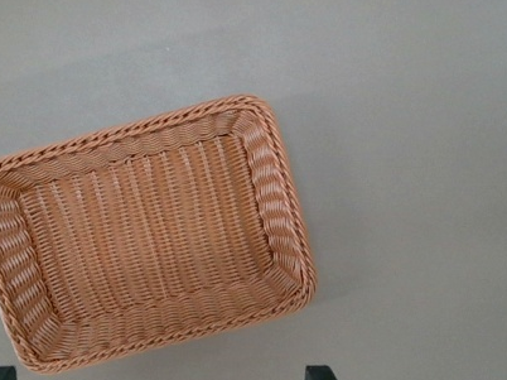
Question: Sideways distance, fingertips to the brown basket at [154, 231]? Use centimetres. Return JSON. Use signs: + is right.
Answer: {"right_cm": -3.6}

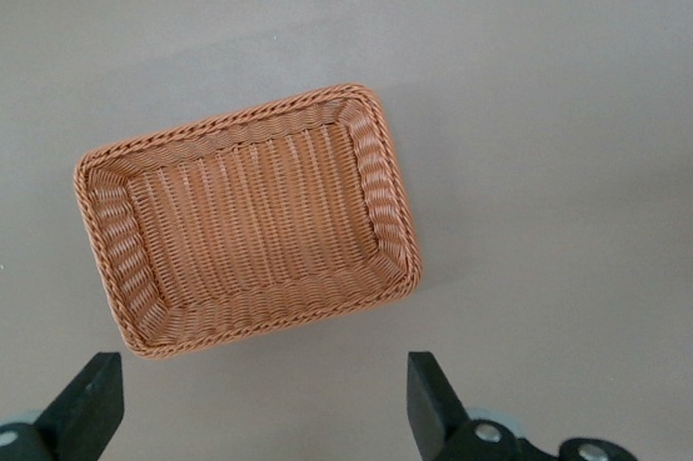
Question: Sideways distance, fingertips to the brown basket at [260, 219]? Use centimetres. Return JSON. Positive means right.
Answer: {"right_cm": -3.3}

